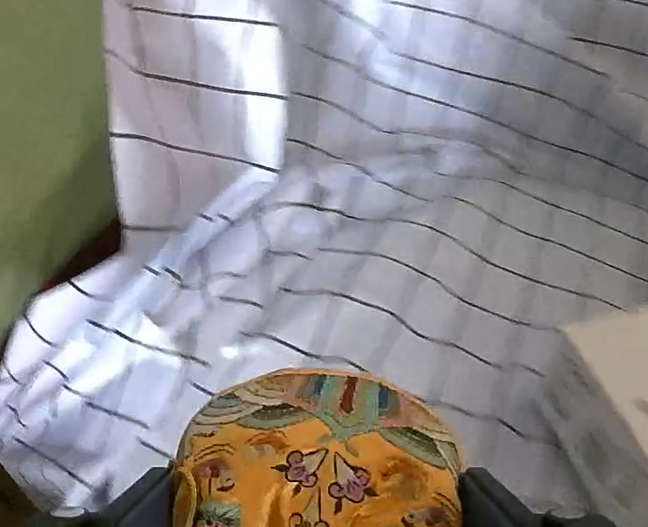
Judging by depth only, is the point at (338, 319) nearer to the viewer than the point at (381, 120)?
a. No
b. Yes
b
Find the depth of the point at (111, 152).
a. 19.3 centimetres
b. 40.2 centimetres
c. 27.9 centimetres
c
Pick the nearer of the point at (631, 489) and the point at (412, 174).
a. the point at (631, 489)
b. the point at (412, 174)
a
